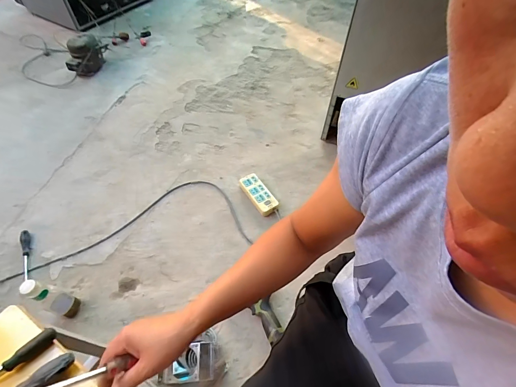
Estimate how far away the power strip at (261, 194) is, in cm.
113.1
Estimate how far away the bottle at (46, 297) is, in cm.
80.8
